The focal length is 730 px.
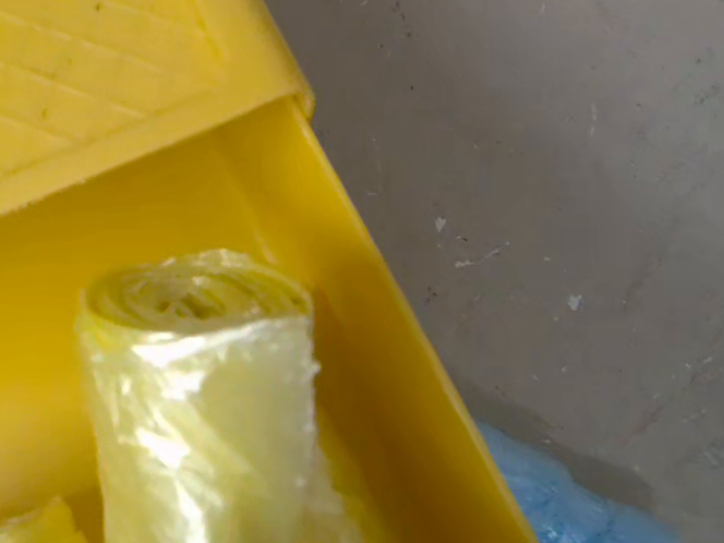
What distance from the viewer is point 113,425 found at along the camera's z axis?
0.089m

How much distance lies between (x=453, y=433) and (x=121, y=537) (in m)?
0.068

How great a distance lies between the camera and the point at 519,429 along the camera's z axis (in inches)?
14.17

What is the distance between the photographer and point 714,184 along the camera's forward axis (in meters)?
0.423

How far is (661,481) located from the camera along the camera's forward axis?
36.6cm

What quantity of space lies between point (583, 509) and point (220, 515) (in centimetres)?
26.1

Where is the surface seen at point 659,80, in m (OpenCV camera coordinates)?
(0.153, -0.097, 0.439)

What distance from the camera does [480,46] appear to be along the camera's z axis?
0.425 meters

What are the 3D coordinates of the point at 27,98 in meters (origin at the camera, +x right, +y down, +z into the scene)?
(-0.063, -0.031, 0.128)

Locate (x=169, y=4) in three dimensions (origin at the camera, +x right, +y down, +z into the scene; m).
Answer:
(-0.039, -0.049, 0.140)

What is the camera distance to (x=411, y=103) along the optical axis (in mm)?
406

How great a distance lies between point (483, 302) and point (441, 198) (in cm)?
5.4

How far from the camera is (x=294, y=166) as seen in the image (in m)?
0.151

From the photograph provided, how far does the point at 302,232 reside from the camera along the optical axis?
16.8 cm

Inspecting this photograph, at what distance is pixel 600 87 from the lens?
431 millimetres
